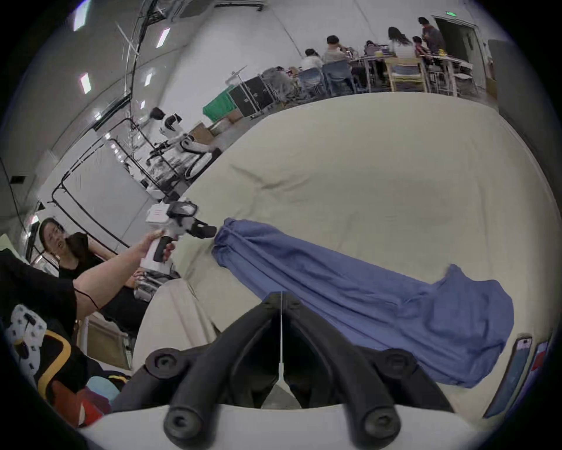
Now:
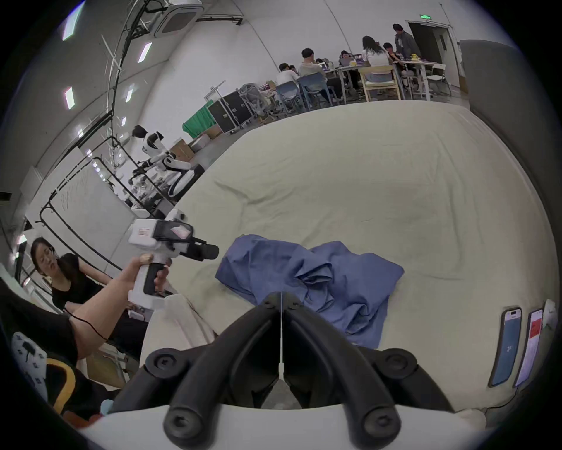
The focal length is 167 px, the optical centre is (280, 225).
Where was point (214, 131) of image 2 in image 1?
[235, 116]
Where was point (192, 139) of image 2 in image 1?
[212, 122]
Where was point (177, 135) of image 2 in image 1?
[197, 118]
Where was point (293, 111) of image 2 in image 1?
[316, 99]
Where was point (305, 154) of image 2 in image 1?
[326, 140]
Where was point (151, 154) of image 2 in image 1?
[168, 136]
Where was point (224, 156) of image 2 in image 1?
[242, 139]
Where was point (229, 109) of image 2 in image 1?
[250, 93]
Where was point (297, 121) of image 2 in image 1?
[319, 107]
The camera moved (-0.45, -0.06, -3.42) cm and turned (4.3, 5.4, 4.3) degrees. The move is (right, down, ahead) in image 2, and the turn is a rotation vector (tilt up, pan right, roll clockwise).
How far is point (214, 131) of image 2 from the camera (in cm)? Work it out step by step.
Match in image 1: (235, 116)
Lens distortion: too large to triangulate
Estimated depth: about 652.3 cm
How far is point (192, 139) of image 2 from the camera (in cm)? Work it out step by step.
Match in image 1: (212, 122)
Lens distortion: too large to triangulate
Estimated depth: about 718.1 cm
